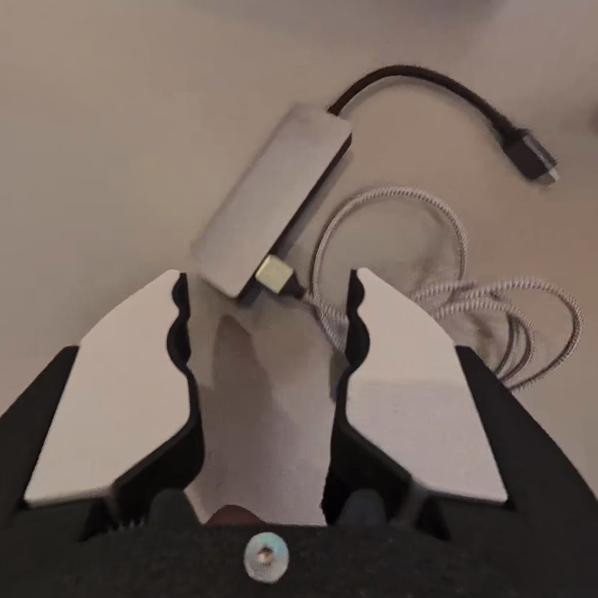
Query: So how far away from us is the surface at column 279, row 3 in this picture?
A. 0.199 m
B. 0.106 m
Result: A. 0.199 m
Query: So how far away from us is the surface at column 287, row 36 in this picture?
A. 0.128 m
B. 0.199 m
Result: B. 0.199 m
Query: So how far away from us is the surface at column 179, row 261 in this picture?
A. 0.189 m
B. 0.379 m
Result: A. 0.189 m
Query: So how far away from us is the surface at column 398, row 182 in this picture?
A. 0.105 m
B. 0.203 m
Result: B. 0.203 m
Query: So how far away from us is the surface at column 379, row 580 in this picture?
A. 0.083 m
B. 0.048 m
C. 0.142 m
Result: B. 0.048 m
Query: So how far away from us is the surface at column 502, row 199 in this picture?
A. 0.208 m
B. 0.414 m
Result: A. 0.208 m
